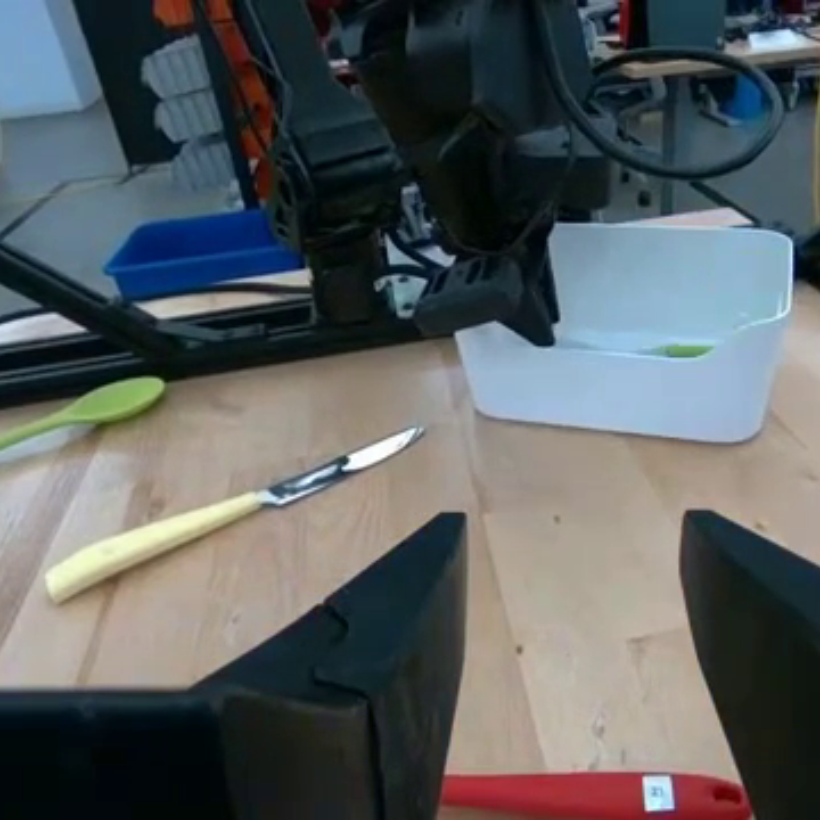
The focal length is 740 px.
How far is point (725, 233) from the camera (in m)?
0.474
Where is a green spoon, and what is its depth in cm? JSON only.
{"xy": [115, 402], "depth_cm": 50.1}
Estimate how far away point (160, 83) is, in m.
2.381
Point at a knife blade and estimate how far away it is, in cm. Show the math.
Pixel: (124, 550)
Edge pixels: (45, 586), (420, 426)
Span in the image = √((420 - 45)² + (586 - 426)²) = 408 px
Real span ≈ 21.7 cm
Depth = focal length · real span / span in the image = 740 · 21.7 / 408 = 39.4 cm
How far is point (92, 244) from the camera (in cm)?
319.3
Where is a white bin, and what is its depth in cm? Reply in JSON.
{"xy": [661, 285], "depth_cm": 51.2}
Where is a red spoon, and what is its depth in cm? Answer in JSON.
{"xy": [625, 786], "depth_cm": 25.2}
